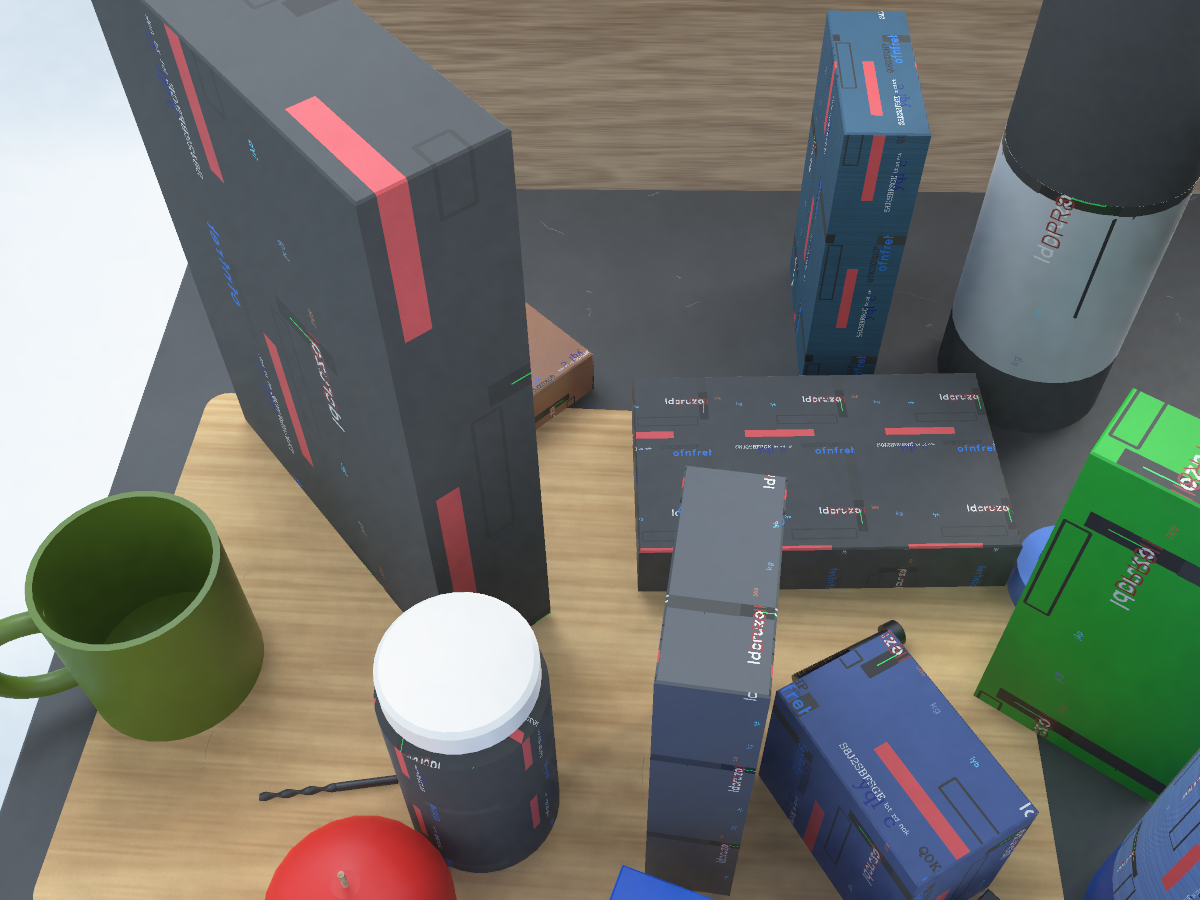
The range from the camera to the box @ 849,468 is 24 inches.
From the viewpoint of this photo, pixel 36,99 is 77 inches away.
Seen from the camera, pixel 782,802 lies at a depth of 21 inches.
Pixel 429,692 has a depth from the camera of 17 inches.
